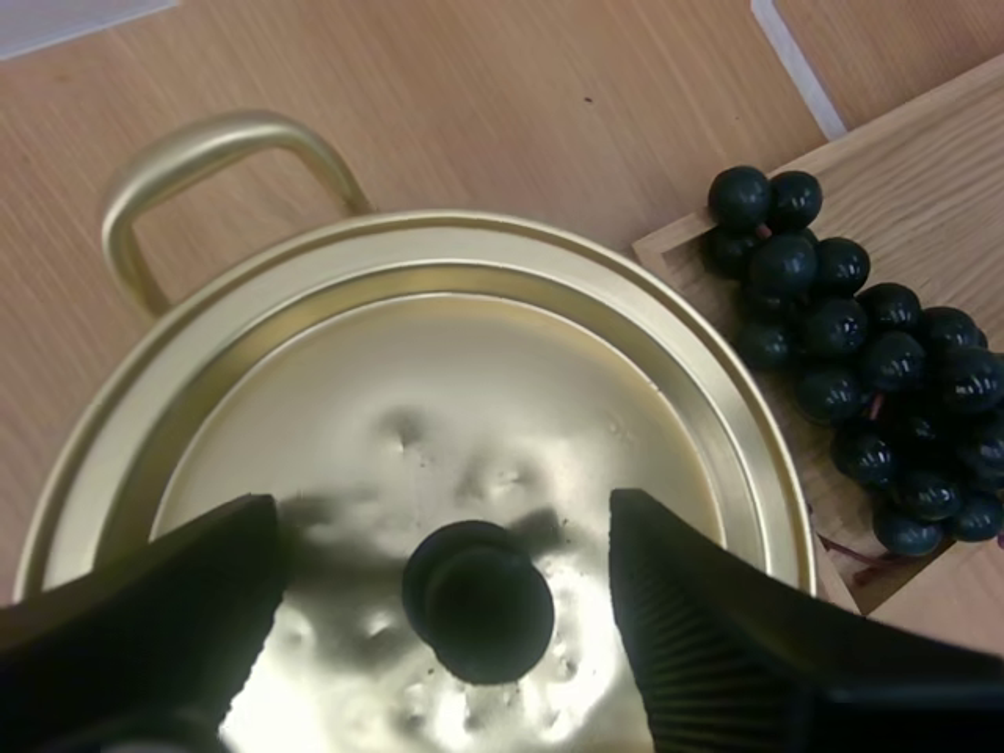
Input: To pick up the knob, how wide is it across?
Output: 0.024 meters
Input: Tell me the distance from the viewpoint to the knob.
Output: 0.107 meters
